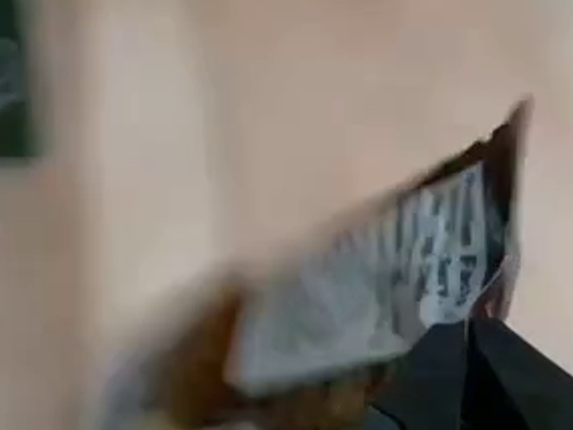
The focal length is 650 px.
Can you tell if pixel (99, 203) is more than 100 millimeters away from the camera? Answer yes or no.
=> yes
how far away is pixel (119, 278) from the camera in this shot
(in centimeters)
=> 20.7 centimeters
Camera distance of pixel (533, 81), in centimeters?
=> 31.1 centimeters
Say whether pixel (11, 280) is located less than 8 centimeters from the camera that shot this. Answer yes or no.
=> no
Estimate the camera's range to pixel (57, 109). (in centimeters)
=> 24.0 centimeters
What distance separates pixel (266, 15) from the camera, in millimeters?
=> 293 millimeters
